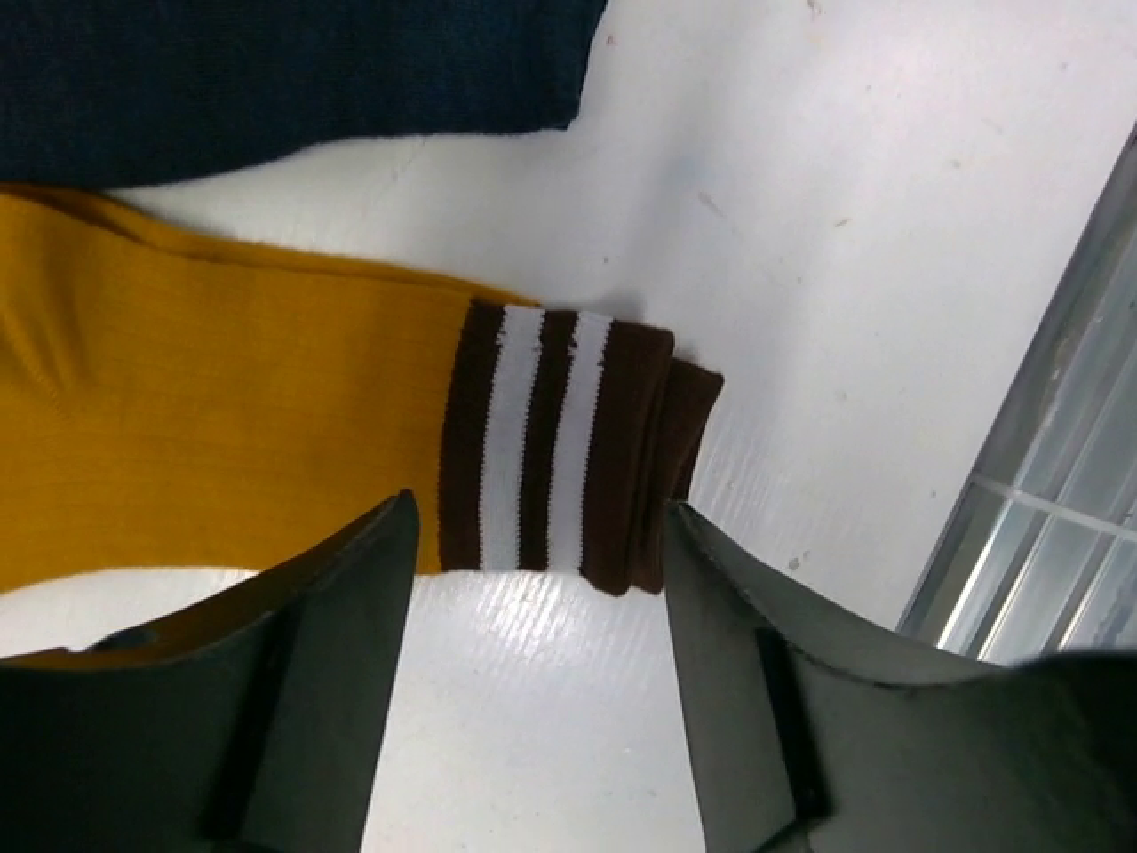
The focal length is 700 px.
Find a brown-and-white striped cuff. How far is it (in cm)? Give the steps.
Location: (562, 452)
Edge pixels: (560, 571), (594, 315)
Size in pixels = √((594 − 560)² + (571 − 315)²) = 258 px
Real size ≈ 7.3 cm
Depth = focal length × real size / size in pixels = 700 × 7.3 / 258 = 19.8 cm
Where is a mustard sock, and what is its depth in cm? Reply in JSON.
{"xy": [215, 400], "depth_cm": 17.5}
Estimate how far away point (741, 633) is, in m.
0.083
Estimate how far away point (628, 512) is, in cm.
19.1
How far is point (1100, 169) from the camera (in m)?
0.209
